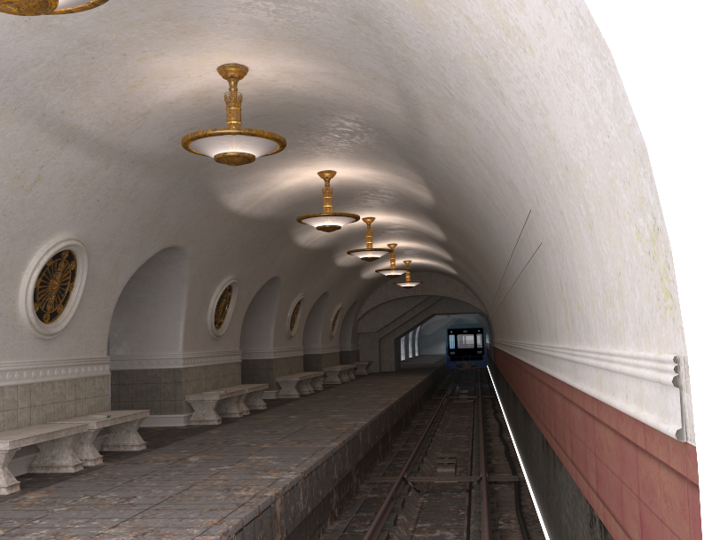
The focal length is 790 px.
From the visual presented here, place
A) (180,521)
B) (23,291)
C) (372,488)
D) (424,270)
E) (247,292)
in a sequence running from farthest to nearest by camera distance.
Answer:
(424,270)
(247,292)
(372,488)
(23,291)
(180,521)

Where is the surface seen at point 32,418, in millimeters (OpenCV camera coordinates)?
(-3663, 1666, 8777)

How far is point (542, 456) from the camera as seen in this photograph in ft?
31.4

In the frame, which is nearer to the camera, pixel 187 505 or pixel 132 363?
pixel 187 505

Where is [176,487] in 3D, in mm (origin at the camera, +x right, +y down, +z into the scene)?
(-1726, 2049, 7377)

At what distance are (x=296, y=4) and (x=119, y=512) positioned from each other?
4233 millimetres

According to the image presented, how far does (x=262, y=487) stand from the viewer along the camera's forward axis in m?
7.22

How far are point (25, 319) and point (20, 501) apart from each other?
2.34 m

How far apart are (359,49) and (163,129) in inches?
128

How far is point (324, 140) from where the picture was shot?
1051cm

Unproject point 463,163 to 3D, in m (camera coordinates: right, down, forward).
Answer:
(1.02, -1.05, 7.82)

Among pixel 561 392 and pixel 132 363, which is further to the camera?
pixel 132 363

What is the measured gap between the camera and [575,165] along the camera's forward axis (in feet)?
11.7

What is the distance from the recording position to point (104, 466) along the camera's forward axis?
884cm

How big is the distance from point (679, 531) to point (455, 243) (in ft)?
47.7

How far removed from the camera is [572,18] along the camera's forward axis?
2645 millimetres

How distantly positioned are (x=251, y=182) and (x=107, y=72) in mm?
4866

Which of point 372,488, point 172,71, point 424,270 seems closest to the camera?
point 172,71

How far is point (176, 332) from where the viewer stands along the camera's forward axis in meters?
13.4

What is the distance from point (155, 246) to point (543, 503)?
632cm

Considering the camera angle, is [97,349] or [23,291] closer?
[23,291]

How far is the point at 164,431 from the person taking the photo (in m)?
12.4

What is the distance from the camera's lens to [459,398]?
30947 millimetres
